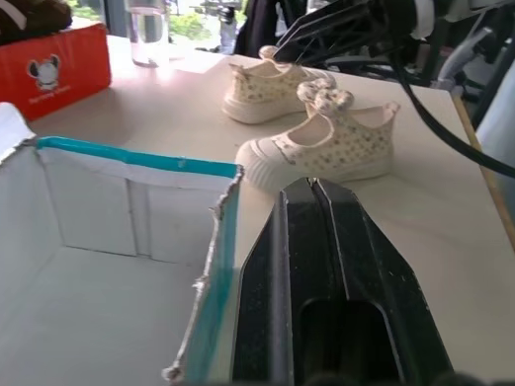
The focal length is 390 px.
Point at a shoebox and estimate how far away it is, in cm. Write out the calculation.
Pixel: (43, 73)
Opposite edges: (25, 41), (44, 114)
Apparent size = √((44 − 25)² + (114 − 41)²) = 75 px
True size ≈ 8.1 cm
Depth = focal length × true size ÷ apparent size = 390 × 8.1 ÷ 75 = 42.1 cm
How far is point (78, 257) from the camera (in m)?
0.268
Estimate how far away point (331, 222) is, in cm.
7.0
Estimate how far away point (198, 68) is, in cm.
62.5
